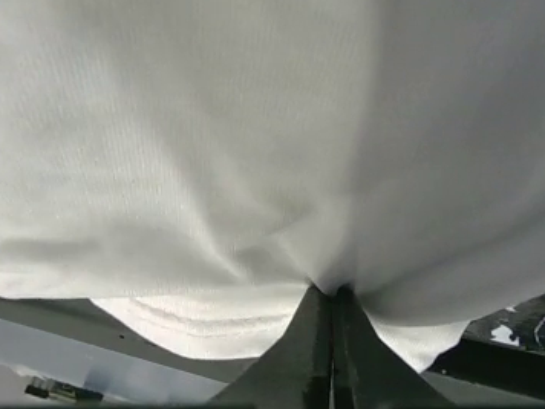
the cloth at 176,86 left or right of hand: left
